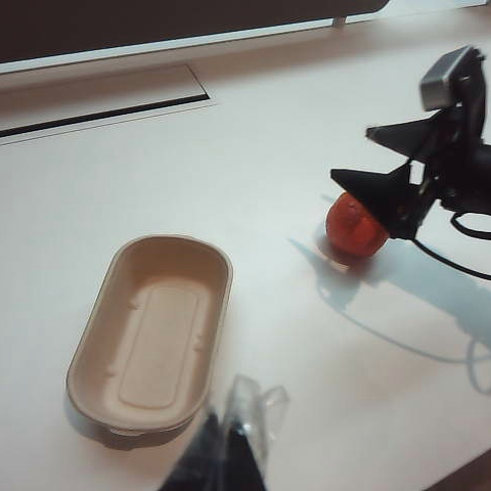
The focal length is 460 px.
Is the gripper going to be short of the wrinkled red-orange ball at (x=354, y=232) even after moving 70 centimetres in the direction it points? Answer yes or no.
no
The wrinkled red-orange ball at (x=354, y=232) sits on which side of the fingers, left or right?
Right.
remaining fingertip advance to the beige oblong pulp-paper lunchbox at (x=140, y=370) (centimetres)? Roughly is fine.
Around 25 centimetres to go.
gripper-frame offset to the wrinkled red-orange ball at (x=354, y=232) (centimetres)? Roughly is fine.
Measured from the fingertips in the end effector's frame, the wrinkled red-orange ball at (x=354, y=232) lies 10 centimetres to the right, 15 centimetres down and 37 centimetres forward.
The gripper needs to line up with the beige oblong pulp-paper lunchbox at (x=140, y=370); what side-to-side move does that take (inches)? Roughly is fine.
For the beige oblong pulp-paper lunchbox at (x=140, y=370): 4 inches to the left.
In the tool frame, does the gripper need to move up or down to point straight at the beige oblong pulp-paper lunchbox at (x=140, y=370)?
In the end effector's frame, the vertical direction toward the beige oblong pulp-paper lunchbox at (x=140, y=370) is down.
